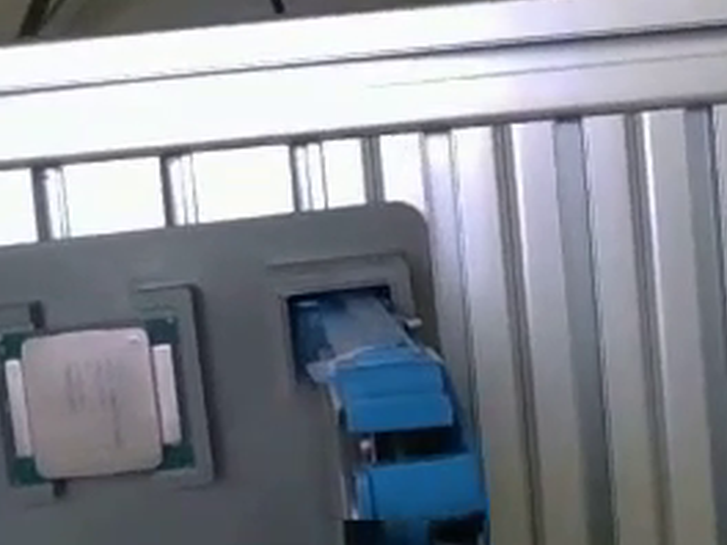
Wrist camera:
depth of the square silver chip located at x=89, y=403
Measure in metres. 0.309 metres
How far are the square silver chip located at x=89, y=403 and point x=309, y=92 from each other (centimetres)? 11.2 centimetres
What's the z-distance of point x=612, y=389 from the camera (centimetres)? 33.6 centimetres
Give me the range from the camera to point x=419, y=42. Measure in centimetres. 32.3 centimetres
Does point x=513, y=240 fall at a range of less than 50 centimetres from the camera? Yep
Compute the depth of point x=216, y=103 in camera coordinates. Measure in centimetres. 32.3 centimetres
